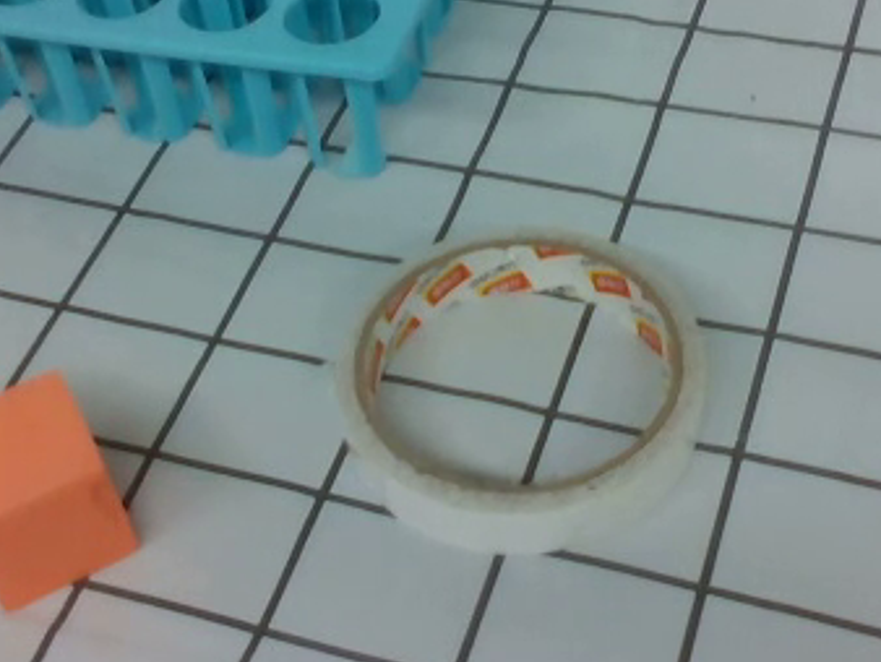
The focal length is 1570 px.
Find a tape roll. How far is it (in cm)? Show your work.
Position in the image: (478, 512)
Endpoints: (337, 392), (705, 392)
Span in the image = 705 - 337 = 368 px
Physical span ≈ 9.2 cm
Distance = focal length · physical span / span in the image = 1570 · 9.2 / 368 = 39.2 cm
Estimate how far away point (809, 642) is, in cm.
36.3
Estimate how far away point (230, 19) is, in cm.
47.9
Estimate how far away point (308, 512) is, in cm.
39.7
